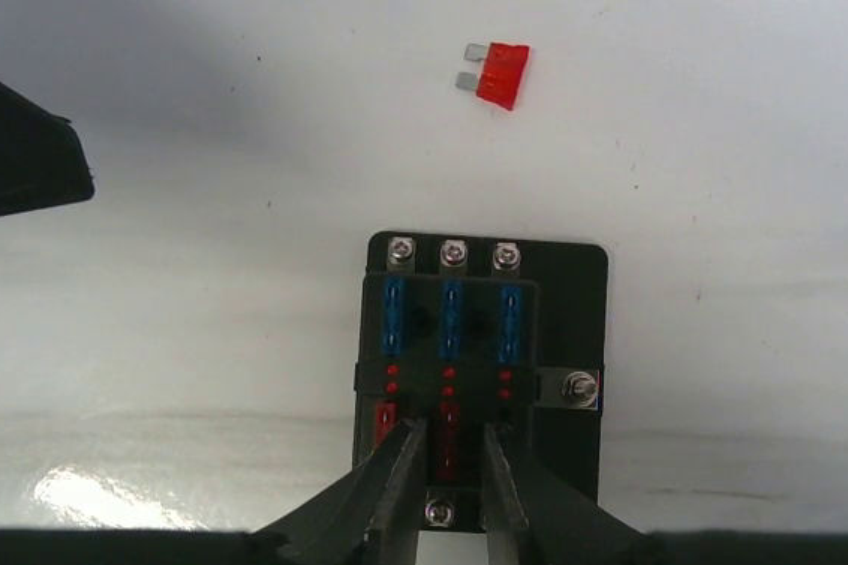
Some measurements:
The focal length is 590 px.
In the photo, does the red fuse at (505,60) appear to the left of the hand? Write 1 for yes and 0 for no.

0

